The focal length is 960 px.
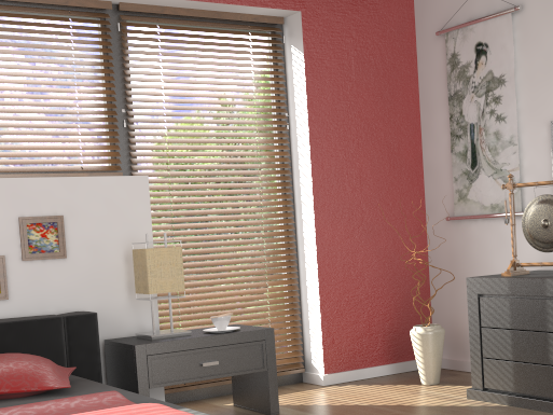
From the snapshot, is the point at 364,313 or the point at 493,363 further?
the point at 364,313

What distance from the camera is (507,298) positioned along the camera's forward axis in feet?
14.4

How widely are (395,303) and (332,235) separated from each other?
1.96 feet

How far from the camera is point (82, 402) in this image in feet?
10.8

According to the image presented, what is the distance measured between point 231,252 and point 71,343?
4.12 feet

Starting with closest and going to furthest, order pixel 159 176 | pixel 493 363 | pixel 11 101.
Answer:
pixel 493 363
pixel 11 101
pixel 159 176

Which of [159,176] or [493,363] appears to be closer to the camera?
[493,363]

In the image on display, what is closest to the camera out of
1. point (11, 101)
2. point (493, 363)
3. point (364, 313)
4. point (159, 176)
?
point (493, 363)

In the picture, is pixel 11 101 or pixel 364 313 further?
pixel 364 313

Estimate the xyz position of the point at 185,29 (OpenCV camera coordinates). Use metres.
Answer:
(-0.47, -0.94, 5.29)

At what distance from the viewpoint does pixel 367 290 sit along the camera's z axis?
5.56 metres

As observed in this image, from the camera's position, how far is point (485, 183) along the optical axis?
17.4 ft

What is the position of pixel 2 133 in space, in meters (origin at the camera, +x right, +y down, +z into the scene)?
(-1.30, -0.35, 4.79)

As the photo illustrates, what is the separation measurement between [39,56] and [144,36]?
574 millimetres

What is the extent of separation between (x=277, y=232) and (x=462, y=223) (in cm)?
108

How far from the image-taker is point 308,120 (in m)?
5.43

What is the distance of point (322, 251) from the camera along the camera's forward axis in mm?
5426

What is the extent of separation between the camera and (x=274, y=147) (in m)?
5.52

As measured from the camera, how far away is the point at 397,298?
5.66 meters

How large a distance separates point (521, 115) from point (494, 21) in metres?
0.55

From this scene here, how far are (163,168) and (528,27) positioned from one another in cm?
206

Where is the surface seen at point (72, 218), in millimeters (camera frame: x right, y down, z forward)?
(-950, 56, 4646)

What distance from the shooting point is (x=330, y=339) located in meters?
5.42
